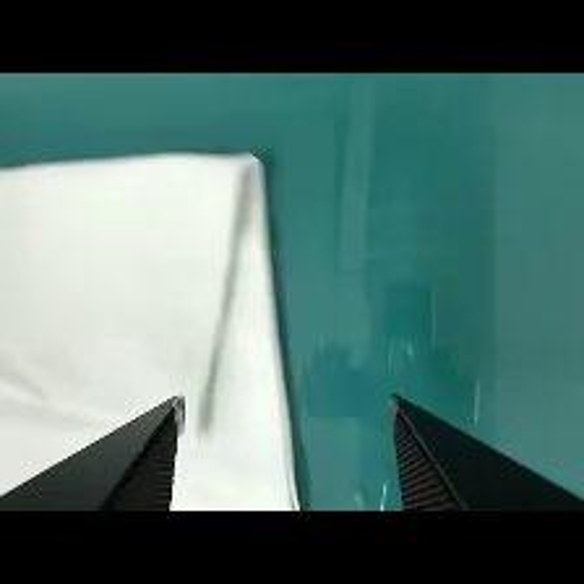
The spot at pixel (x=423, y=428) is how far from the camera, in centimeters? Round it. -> Approximately 15 cm.
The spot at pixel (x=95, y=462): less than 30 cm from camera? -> yes
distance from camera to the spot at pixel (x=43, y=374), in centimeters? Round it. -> Approximately 33 cm.
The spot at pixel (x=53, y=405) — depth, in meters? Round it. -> About 0.33 m from the camera.
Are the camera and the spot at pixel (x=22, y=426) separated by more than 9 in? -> yes
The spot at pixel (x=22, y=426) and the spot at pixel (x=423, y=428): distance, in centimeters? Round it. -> Close to 25 cm.
